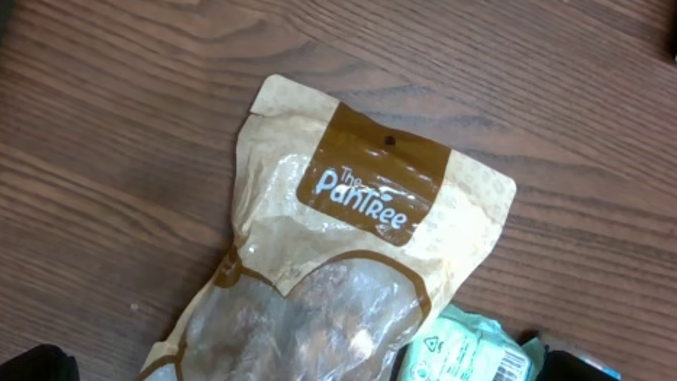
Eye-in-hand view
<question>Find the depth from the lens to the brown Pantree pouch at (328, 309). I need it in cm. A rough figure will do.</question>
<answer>It's about 25cm away.</answer>
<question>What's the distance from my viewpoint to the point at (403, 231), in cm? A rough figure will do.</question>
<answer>Looks like 26cm.</answer>
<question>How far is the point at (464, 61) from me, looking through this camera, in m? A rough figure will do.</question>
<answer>Roughly 0.29m.</answer>
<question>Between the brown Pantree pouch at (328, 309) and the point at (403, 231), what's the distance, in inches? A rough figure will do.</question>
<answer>About 2in, straight-line.</answer>
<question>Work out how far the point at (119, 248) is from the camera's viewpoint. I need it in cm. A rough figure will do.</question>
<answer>Its depth is about 26cm.</answer>
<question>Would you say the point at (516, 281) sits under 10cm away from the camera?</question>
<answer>no</answer>
